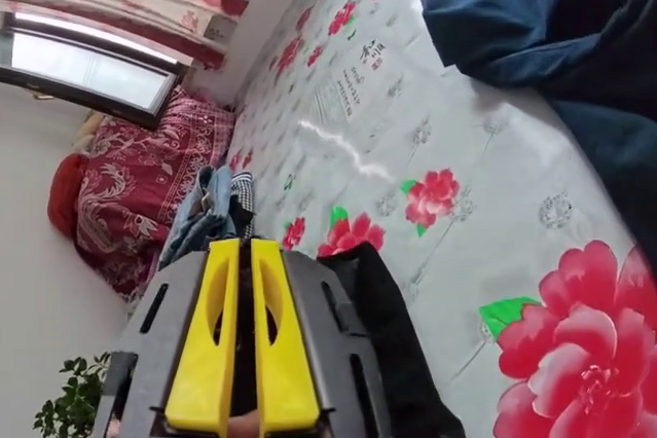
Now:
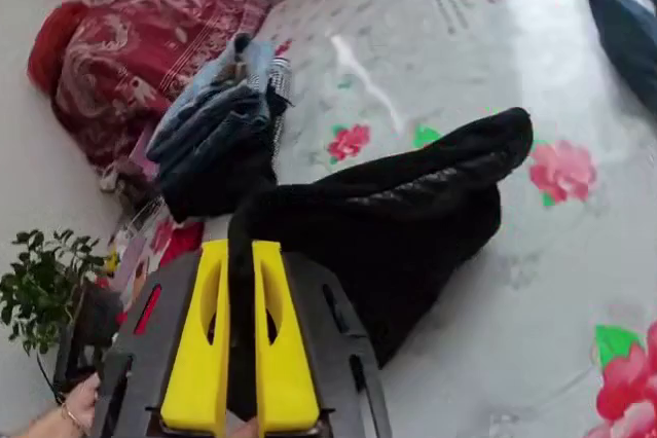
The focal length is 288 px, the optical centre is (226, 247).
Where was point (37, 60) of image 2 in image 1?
[55, 209]
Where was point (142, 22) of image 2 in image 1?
[133, 164]
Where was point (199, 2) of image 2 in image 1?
[176, 134]
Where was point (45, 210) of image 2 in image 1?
[83, 338]
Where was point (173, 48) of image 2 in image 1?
[163, 182]
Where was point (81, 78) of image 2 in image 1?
[95, 222]
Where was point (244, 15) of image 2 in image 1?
[215, 135]
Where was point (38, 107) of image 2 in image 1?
[63, 249]
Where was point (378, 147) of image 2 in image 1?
[311, 233]
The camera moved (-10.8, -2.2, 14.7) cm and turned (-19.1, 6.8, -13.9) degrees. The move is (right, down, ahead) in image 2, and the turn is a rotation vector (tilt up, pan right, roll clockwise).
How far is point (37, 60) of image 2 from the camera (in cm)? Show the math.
Match in image 1: (55, 209)
Lens distortion: too large to triangulate
Depth by eye ≈ 105.7 cm
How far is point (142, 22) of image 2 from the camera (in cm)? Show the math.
Match in image 1: (133, 164)
Lens distortion: too large to triangulate
Depth by eye ≈ 93.9 cm
